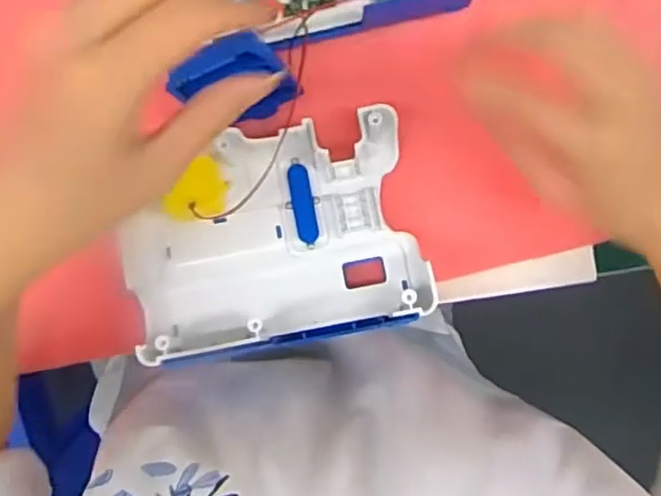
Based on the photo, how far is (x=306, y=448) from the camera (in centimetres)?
34.5

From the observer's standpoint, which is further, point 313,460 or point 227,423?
point 227,423

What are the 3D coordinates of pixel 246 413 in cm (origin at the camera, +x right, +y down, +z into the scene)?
(-5.0, 9.9, 38.3)

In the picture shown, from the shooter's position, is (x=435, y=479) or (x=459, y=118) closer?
(x=435, y=479)

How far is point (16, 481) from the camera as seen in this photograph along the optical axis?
13.72 inches

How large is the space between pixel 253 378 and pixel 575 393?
0.850 feet

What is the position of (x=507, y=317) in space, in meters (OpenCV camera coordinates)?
(0.148, 0.059, 0.534)

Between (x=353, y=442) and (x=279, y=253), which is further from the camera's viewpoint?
(x=279, y=253)

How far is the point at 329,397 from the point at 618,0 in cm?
31.6

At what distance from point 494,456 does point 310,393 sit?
123 millimetres

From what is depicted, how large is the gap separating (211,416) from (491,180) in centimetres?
23.1

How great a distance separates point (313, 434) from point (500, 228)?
7.12 inches

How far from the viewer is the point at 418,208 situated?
434mm

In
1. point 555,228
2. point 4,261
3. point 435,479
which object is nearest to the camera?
point 4,261

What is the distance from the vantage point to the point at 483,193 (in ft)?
1.385

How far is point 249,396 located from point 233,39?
8.59 inches

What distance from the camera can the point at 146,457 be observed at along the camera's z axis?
13.56 inches

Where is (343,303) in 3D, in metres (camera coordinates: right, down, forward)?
(0.008, 0.037, 0.423)

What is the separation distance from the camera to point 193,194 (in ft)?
1.343

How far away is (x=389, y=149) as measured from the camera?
0.418 metres

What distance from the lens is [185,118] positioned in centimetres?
25.1

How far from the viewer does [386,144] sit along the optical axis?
0.416 m

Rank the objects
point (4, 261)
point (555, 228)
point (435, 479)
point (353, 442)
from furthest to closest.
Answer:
point (555, 228)
point (353, 442)
point (435, 479)
point (4, 261)
